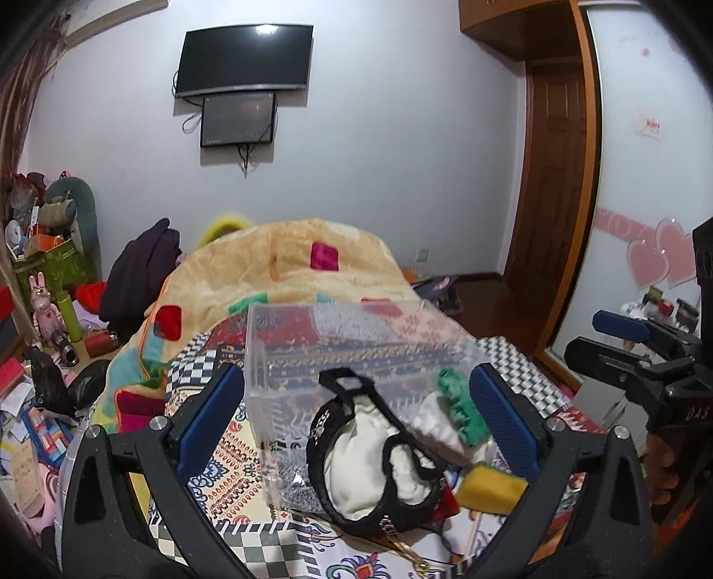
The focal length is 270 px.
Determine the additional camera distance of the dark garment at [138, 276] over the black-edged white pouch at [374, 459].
Roughly 44.1 centimeters
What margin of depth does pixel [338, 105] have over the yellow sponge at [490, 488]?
Roughly 115.0 centimeters
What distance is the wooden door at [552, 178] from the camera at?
Roughly 154.7 centimeters
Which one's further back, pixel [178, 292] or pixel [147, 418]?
Pixel [178, 292]
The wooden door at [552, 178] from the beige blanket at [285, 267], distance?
Roughly 200.3 centimeters
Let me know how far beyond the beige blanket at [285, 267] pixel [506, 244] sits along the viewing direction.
Roughly 142.3 centimeters
